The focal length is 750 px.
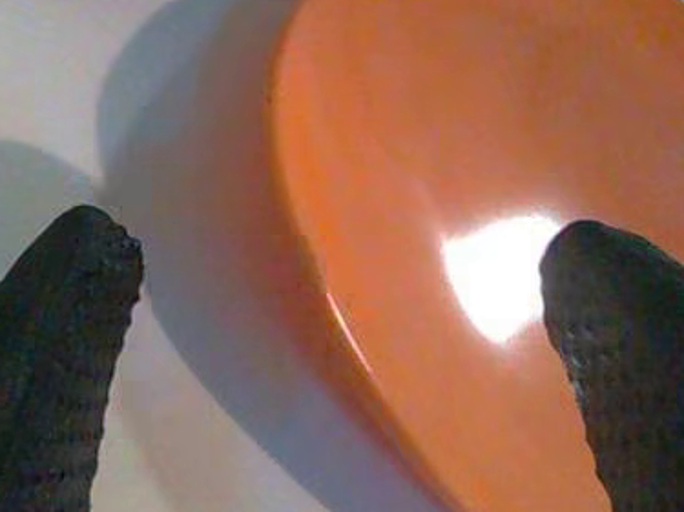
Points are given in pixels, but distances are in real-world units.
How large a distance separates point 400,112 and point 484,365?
0.064 meters

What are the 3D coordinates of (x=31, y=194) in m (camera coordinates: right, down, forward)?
(-0.054, -0.011, 0.124)

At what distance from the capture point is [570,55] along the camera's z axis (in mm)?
237

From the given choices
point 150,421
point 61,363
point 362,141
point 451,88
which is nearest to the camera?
point 61,363

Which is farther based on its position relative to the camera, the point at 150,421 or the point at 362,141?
the point at 362,141

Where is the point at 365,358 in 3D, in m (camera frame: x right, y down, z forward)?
(0.004, 0.018, 0.132)

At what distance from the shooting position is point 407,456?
132 millimetres

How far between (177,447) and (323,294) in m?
0.037

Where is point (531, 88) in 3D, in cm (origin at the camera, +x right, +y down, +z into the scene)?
(5.5, -4.9, 21.9)

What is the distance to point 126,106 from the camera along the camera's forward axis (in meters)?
0.144

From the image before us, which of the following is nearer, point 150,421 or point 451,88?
point 150,421

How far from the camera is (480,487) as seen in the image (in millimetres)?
134

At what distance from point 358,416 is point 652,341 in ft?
0.227

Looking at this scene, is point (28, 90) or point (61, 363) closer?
point (61, 363)

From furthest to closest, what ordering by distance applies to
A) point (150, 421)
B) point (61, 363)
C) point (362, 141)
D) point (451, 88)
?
point (451, 88), point (362, 141), point (150, 421), point (61, 363)

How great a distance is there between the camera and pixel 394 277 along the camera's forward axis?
0.150 metres

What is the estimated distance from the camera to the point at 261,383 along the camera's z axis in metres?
0.133

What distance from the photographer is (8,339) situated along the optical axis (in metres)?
0.067

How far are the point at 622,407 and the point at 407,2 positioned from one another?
14.1 centimetres

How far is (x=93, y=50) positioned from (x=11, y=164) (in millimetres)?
35

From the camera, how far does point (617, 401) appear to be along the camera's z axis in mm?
88

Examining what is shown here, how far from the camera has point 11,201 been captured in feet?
0.400
